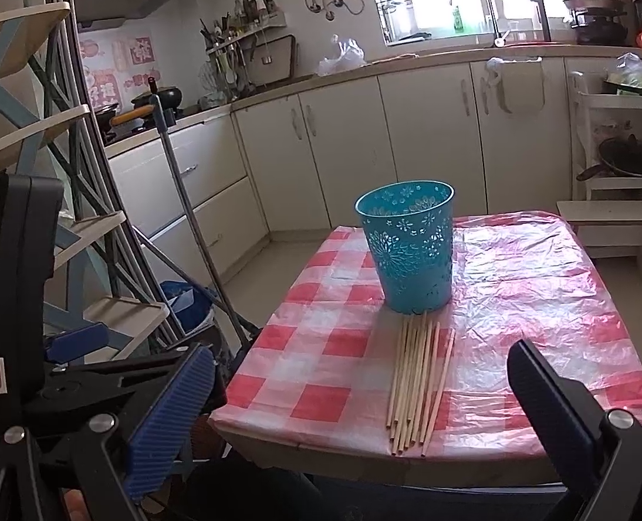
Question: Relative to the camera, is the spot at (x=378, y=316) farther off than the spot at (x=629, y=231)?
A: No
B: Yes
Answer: A

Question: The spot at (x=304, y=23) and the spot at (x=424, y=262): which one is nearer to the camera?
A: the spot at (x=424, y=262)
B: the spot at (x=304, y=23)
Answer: A

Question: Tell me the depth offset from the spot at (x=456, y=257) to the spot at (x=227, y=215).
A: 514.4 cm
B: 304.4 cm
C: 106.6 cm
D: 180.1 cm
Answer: C

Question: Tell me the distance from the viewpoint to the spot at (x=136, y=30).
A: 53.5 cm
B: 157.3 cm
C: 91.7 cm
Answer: B

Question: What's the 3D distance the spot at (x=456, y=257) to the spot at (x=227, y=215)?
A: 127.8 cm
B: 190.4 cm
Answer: A

